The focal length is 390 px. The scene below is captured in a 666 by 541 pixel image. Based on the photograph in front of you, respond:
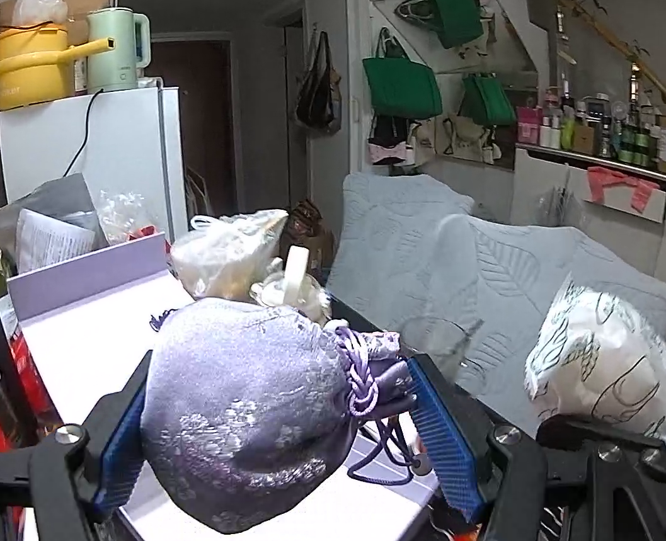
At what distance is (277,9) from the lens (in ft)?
8.291

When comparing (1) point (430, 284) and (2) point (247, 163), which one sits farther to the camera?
(2) point (247, 163)

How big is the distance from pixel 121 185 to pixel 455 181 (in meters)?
2.018

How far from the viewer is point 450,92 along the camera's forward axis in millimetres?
2237

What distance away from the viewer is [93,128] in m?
0.795

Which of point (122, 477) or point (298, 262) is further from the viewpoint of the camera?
point (298, 262)

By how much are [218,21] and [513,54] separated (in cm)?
253.3

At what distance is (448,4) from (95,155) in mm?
2085

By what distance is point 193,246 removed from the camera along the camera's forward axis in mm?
514

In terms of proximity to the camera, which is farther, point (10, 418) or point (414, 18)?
point (414, 18)

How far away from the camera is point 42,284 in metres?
0.351

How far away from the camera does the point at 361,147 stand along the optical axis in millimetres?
2001

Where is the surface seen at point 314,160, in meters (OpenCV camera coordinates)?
(-0.115, -0.745, 2.548)

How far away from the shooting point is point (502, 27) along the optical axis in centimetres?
219.1

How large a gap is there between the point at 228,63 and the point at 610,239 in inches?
143.57

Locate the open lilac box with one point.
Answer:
(135,319)

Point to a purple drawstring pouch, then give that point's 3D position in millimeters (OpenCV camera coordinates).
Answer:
(248, 420), at (-18, 33, 80)

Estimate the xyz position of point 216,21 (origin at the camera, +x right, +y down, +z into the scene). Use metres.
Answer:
(-0.986, -2.248, 2.838)

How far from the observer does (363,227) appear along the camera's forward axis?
1.052 m
